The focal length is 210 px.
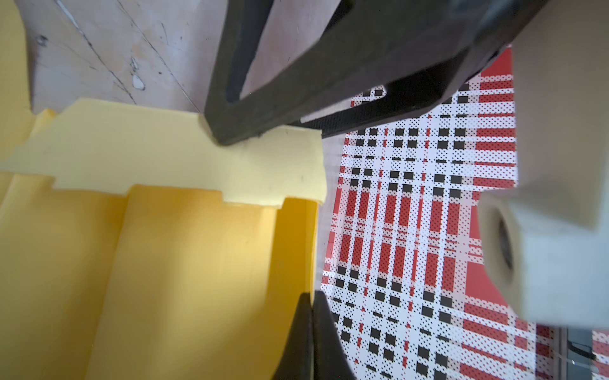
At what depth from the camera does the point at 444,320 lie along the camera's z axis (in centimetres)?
45.9

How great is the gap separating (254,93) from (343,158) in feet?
1.856

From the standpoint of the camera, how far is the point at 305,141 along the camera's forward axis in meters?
0.092

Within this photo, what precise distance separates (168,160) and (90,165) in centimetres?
2.2

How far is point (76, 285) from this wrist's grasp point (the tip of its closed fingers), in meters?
0.103

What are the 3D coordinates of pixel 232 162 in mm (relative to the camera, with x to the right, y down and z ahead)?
(-28, -8, 79)

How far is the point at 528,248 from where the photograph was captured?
0.053 m

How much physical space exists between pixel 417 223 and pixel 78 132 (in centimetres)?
57.0

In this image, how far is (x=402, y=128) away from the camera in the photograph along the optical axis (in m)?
0.573

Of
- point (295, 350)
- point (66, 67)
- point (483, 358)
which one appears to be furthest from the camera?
point (483, 358)

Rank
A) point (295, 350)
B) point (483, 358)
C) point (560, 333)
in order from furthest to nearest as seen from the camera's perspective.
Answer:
point (483, 358), point (560, 333), point (295, 350)

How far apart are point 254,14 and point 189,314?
0.435 feet

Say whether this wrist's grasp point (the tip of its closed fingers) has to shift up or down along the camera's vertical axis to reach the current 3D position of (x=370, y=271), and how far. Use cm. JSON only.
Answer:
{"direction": "down", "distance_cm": 15.3}

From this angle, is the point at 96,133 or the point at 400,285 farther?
the point at 400,285

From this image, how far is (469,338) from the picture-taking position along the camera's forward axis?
1.435ft

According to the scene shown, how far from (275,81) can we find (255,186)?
1.32 inches

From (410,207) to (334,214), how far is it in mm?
192

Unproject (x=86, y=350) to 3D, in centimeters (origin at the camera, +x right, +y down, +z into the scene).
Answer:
(-10.5, 7.3, 10.0)

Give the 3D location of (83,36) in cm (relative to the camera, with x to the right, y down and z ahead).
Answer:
(-10.4, -6.4, 9.8)

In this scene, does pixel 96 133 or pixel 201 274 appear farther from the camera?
pixel 201 274

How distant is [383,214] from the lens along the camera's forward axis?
1.812 feet

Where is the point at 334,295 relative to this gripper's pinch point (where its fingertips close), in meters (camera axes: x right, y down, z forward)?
(0.069, 0.221, 0.464)

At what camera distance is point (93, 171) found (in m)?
0.067

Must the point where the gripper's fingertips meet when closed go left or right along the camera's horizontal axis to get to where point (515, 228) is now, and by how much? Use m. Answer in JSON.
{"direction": "right", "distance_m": 0.056}

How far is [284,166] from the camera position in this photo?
83 mm

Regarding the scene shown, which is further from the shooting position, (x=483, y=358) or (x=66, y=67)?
(x=483, y=358)

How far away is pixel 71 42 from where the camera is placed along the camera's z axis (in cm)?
9.5
